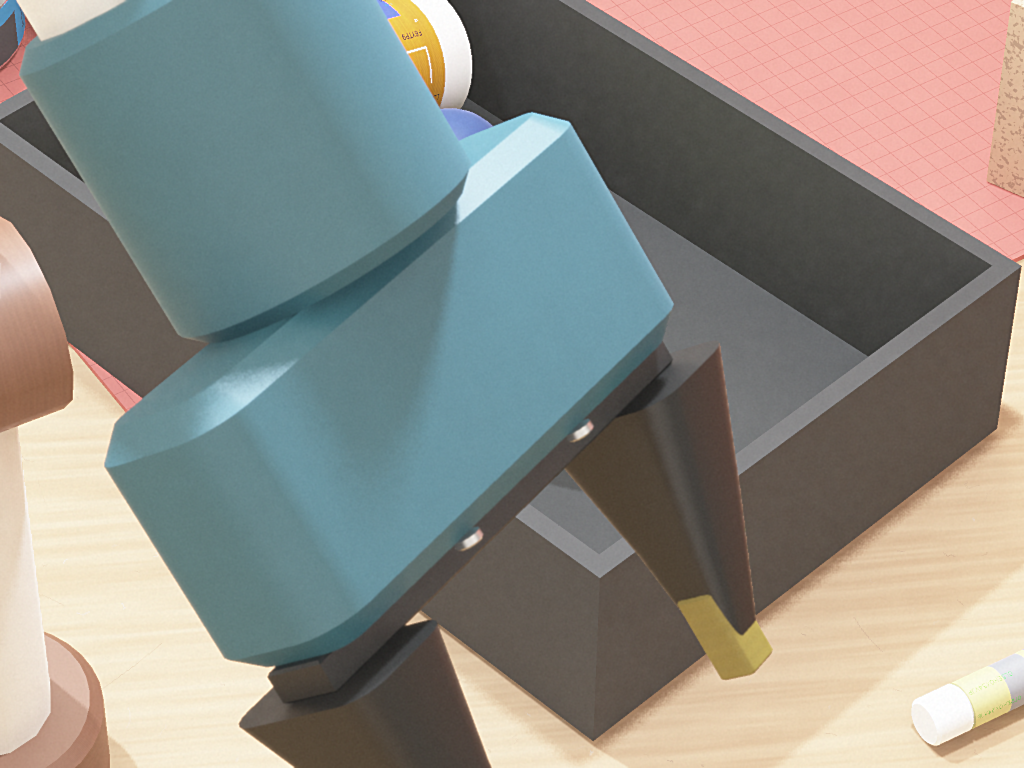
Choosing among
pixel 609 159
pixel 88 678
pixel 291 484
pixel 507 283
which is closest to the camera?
pixel 291 484

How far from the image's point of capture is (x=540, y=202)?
0.570 m

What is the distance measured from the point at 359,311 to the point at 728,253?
27.52 inches

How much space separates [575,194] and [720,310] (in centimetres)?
64.0

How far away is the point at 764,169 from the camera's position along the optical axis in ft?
3.896

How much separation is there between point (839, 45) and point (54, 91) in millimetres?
826

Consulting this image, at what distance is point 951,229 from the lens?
1.137m

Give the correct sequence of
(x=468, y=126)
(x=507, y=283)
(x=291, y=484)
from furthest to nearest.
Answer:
1. (x=468, y=126)
2. (x=507, y=283)
3. (x=291, y=484)

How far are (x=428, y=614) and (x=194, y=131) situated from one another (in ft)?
1.962

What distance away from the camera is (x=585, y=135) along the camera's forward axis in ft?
4.117

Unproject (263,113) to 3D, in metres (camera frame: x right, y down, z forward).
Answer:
(-0.038, -0.041, 0.524)

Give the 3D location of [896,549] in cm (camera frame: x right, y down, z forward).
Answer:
(12.8, 5.5, 113.8)

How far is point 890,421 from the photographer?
111.2 centimetres

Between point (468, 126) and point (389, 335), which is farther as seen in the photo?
point (468, 126)

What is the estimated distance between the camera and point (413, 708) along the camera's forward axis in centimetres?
52.8

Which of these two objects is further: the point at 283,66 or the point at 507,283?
the point at 507,283

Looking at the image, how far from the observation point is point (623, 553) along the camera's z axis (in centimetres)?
102.9

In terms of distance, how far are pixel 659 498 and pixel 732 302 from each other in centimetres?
63.0

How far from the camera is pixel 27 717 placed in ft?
3.353

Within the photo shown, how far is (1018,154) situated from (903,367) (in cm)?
18.3

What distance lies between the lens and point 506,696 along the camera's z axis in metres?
1.089

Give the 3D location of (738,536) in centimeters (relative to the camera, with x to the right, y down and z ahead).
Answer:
(4.0, 2.7, 59.9)

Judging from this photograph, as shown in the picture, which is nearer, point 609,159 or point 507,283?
point 507,283
